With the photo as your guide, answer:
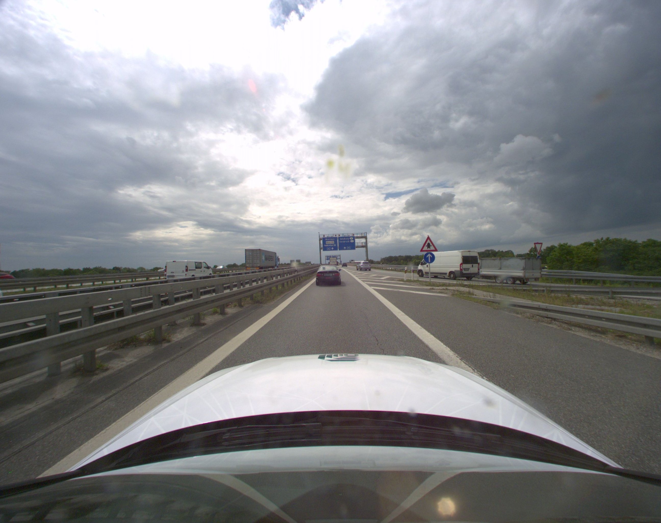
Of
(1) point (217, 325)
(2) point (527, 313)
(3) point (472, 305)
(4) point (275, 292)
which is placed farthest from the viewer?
(4) point (275, 292)

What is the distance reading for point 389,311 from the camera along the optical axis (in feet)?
24.6

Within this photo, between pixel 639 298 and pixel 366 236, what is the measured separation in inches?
2700

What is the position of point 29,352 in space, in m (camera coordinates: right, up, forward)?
(-3.08, -0.92, 2.50)

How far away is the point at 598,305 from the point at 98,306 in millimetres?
14085

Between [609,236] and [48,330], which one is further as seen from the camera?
[609,236]

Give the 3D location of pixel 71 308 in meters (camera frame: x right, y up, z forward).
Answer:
(-3.39, -0.61, 3.18)

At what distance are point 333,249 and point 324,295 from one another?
2566 inches

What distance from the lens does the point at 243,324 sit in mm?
6342

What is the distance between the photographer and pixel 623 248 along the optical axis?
53.1 m

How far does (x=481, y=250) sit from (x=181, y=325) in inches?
823

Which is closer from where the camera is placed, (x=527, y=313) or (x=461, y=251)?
(x=527, y=313)

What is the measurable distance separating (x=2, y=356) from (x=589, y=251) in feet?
282

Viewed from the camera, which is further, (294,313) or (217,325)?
(294,313)

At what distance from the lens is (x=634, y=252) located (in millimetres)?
53704

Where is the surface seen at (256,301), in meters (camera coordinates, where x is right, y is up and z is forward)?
(-3.13, -1.62, 9.89)

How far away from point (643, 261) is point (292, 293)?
73953 mm

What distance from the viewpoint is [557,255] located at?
6028 centimetres

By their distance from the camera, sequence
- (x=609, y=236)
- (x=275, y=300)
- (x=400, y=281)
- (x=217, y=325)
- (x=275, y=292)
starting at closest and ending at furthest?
1. (x=217, y=325)
2. (x=275, y=300)
3. (x=275, y=292)
4. (x=400, y=281)
5. (x=609, y=236)

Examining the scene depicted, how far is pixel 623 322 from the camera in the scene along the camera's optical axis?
4582 millimetres

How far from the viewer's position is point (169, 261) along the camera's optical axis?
18741mm

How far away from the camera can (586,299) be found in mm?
9485

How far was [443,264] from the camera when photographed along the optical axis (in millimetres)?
21159
